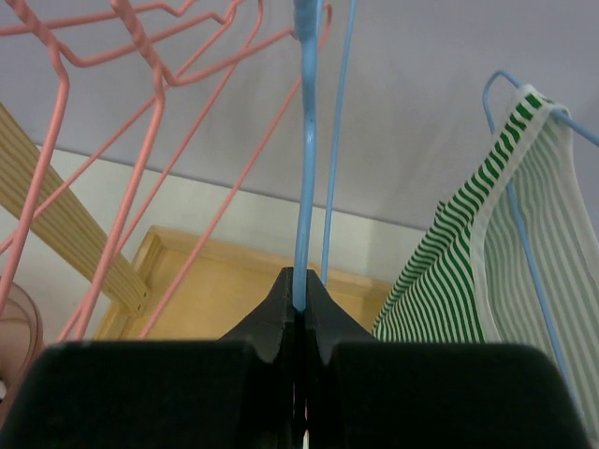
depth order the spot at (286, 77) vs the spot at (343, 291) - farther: The spot at (343, 291).
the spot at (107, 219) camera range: 648 mm.
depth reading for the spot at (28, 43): 506 mm.
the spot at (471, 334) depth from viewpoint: 330 mm.
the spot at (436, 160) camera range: 539 mm.
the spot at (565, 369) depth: 240 mm.
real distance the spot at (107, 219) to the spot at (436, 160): 563 mm.
